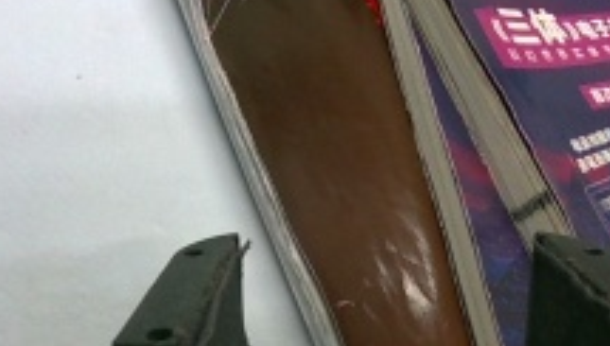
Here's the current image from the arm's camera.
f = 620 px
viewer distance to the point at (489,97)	18 centimetres
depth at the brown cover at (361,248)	15 centimetres
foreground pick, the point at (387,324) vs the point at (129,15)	the point at (387,324)
